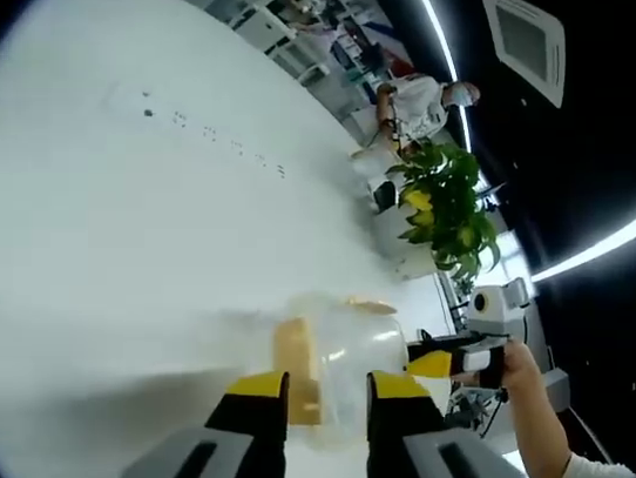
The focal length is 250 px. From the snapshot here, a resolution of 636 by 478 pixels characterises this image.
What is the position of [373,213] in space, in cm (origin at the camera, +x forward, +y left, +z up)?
(70.3, -16.1, 7.6)

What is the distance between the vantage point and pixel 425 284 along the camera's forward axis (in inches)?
37.96

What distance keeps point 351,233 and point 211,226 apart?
1.043ft

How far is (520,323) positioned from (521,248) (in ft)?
15.83

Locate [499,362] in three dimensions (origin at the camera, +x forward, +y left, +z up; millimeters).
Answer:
(216, -224, -149)

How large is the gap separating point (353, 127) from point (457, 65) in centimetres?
373.3

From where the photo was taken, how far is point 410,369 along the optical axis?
8.50 inches

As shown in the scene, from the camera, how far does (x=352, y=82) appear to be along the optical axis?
2.94m

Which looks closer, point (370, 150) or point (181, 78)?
point (181, 78)

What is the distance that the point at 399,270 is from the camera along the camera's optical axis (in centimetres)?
59.3

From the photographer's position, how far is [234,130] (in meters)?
0.30

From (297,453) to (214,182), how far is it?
26.6 cm

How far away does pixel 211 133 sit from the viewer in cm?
25.8

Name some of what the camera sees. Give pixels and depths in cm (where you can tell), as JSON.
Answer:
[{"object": "white table", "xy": [134, 224], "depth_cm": 14.1}, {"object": "clear plastic container", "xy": [350, 354]}, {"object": "potted green plant", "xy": [445, 213], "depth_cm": 47.9}, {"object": "person", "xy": [420, 107], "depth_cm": 113.3}]

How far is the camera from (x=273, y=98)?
48.6cm

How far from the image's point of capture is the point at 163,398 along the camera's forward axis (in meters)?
0.10

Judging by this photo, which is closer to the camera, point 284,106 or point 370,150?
point 284,106

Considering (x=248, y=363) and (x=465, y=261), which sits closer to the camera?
(x=248, y=363)
